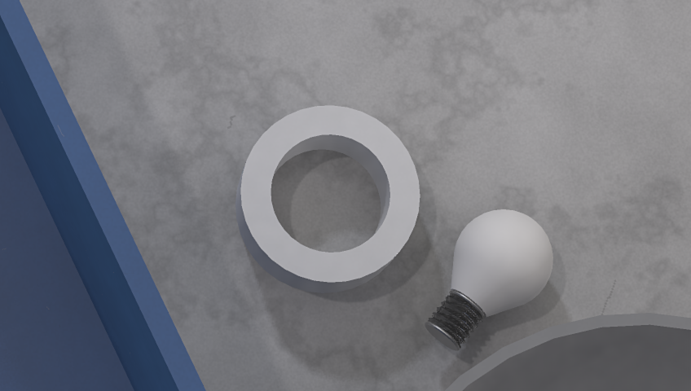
Input: How far from the camera would you say the spot at (11, 339) is? Answer in a sentence.
Output: The spot at (11, 339) appears at a camera distance of 625 millimeters.
Input: How far do you reckon the bulb near (492, 273) is from the spot at (464, 300)? Answer in a sentence.
Output: The real-world distance between the bulb near (492, 273) and the spot at (464, 300) is approximately 11 millimeters.
Input: Tell me the distance between the camera and the bulb near (492, 273). Answer in a sentence.
Output: From where the picture was taken, the bulb near (492, 273) is about 622 millimeters away.
Input: please estimate depth for the spot at (63, 268)
Answer in a sentence.
Output: The spot at (63, 268) sits 631 millimeters from the camera.
Input: distance camera the spot at (195, 353)
Answer in a sentence.
Output: Looking through the camera, the spot at (195, 353) is about 633 millimeters away.
Input: In this photo, does the spot at (429, 273) lie less than 390 millimeters from the point the shot was taken from? Write 1 for yes and 0 for no.
Output: 0
Input: How much distance separates the camera from the spot at (629, 361)? Answer in a sentence.
Output: The spot at (629, 361) is at a depth of 609 millimeters.
